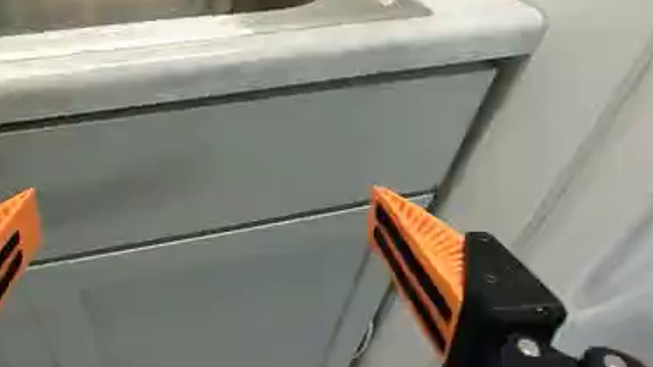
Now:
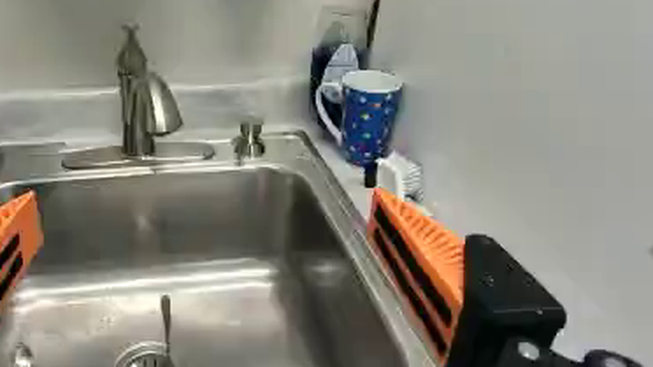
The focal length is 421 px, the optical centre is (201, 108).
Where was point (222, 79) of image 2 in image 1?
out of view
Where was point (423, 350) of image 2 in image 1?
out of view
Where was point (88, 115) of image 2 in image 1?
out of view
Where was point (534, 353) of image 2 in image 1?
on the gripper
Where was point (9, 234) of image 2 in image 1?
on the gripper
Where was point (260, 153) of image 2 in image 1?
out of view
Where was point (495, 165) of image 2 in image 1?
out of view
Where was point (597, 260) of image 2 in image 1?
out of view
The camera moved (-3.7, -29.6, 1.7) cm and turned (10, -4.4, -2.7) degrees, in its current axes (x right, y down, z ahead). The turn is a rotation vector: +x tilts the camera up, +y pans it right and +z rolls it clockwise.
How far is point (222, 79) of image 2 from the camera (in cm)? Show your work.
Same point in image 1: out of view, so can't triangulate
Depth by eye ≈ 80.6 cm
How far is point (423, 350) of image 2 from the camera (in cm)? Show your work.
Same point in image 1: out of view, so can't triangulate
Depth by eye ≈ 41.8 cm
